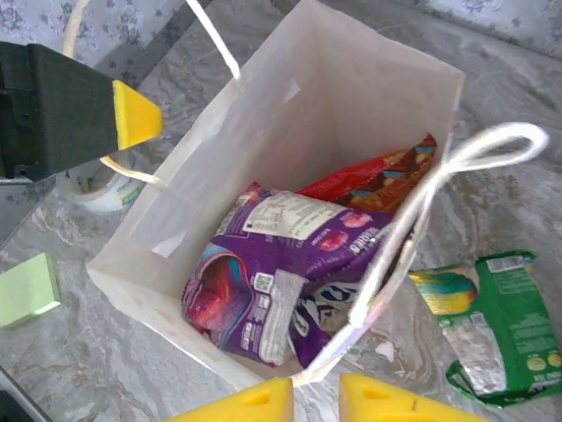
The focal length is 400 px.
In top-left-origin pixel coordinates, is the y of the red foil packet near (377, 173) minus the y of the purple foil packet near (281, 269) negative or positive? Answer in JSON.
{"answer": "negative"}

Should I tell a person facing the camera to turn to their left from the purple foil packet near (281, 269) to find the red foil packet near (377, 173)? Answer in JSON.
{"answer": "yes"}

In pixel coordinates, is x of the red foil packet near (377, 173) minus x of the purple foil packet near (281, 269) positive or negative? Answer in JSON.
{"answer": "positive"}

